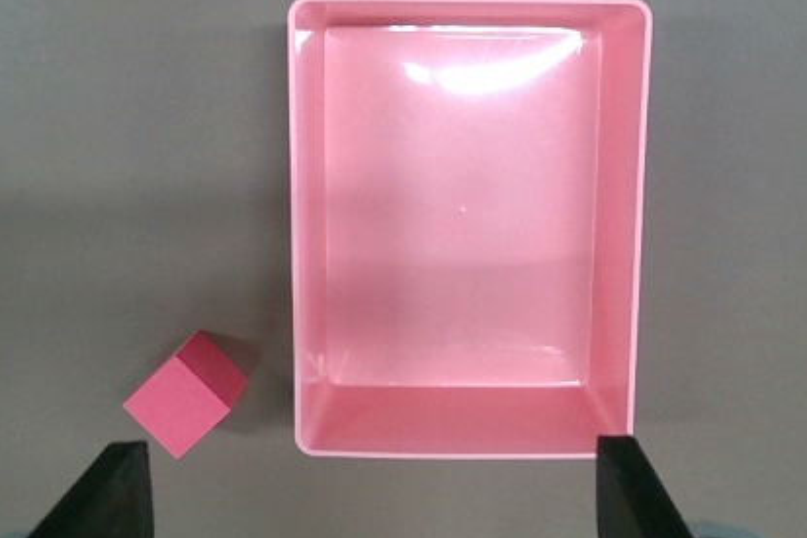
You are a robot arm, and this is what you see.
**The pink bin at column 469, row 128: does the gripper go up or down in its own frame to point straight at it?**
up

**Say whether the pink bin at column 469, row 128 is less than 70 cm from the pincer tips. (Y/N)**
Y

